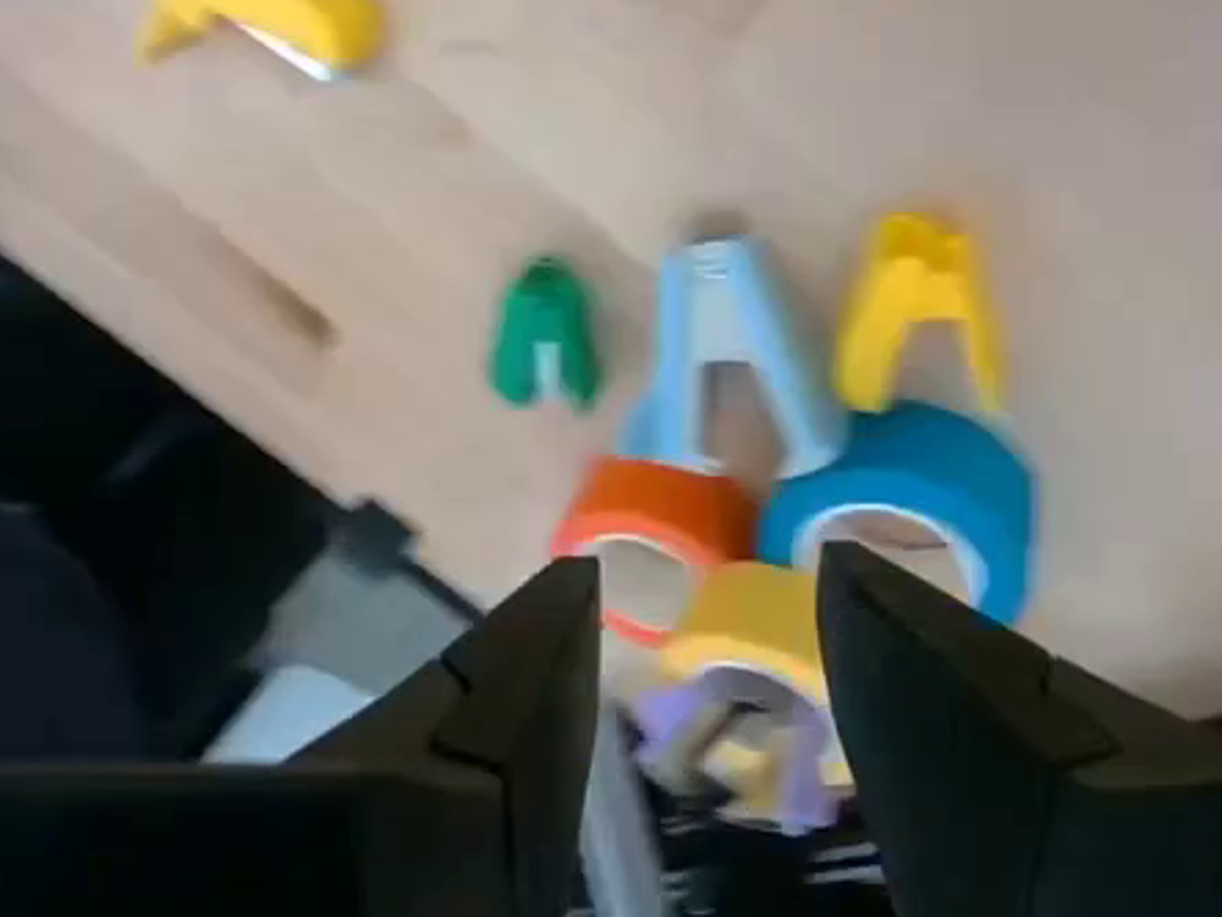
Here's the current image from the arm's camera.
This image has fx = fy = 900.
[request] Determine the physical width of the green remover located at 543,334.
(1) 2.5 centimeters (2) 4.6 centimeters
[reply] (1) 2.5 centimeters
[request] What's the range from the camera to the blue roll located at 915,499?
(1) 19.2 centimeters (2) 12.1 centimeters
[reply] (1) 19.2 centimeters
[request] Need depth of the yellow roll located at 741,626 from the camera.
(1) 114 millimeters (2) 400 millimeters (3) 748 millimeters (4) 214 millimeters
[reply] (4) 214 millimeters
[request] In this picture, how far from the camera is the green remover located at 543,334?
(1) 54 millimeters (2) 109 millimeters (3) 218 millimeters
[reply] (3) 218 millimeters
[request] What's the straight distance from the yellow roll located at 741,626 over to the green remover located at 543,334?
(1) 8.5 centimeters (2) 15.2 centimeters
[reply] (1) 8.5 centimeters
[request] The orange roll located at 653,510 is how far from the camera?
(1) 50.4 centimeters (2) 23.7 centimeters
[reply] (2) 23.7 centimeters
